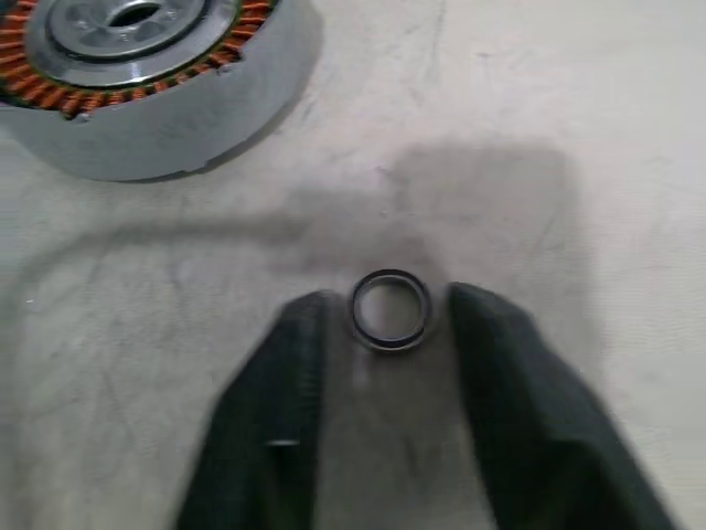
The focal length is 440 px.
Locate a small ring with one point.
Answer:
(388,309)

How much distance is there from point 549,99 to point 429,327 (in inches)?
3.25

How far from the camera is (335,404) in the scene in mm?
97

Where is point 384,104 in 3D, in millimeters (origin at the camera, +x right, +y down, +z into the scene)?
(11, -49, 134)

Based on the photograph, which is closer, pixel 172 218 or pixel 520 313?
pixel 520 313

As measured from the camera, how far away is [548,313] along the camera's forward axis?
104mm

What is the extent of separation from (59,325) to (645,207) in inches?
6.13

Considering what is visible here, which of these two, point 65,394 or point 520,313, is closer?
point 520,313

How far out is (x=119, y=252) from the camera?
117 mm

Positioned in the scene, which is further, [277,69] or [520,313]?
[277,69]

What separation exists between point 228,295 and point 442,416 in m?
0.059

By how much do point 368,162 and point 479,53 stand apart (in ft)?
0.187

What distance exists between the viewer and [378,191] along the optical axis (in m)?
0.121

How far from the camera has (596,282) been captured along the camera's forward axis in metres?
0.107

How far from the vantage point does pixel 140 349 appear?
10.6cm

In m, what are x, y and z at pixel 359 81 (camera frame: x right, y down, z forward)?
(0.003, -0.059, 0.139)

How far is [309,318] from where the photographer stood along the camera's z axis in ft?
0.270

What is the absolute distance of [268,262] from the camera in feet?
0.371
